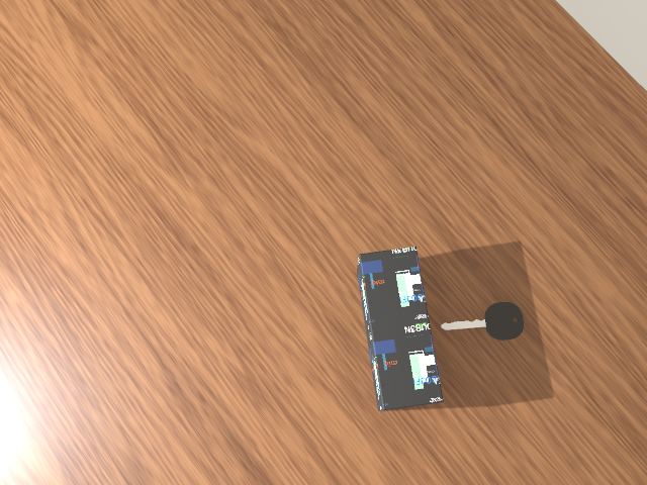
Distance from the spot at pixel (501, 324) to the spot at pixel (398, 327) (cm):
10
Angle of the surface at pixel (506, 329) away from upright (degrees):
90
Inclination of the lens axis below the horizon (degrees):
76
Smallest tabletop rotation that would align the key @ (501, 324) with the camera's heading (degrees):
89
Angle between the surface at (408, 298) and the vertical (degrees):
90
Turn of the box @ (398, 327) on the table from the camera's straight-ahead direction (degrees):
4
